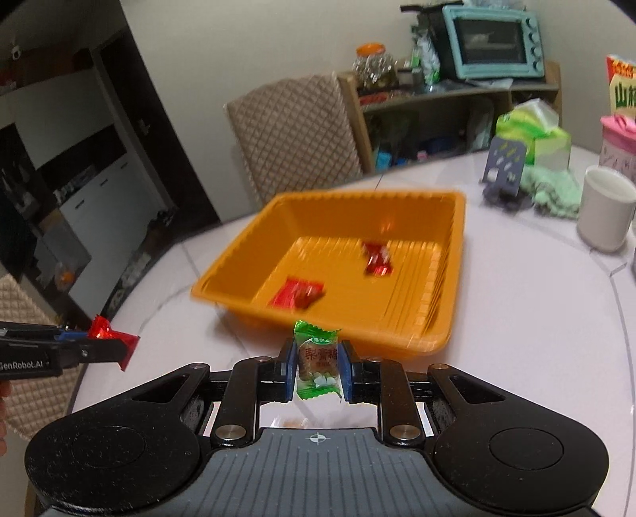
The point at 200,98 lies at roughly 106.8cm from the camera.
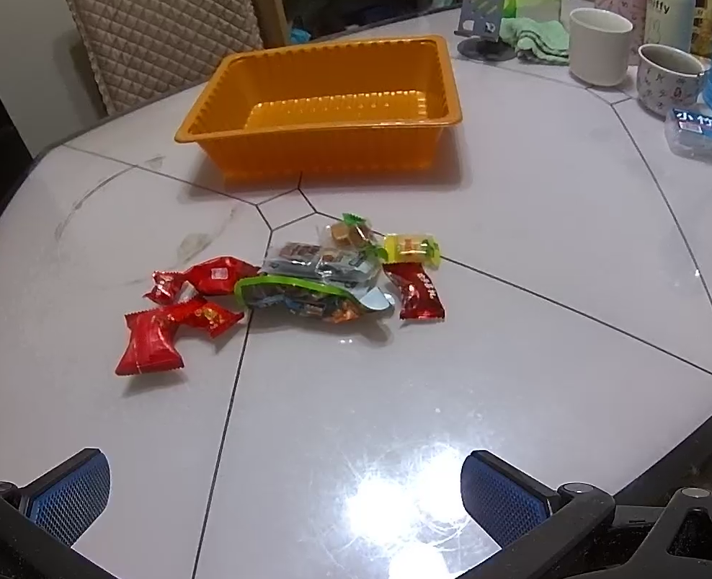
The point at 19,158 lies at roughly 222.9cm from the camera.
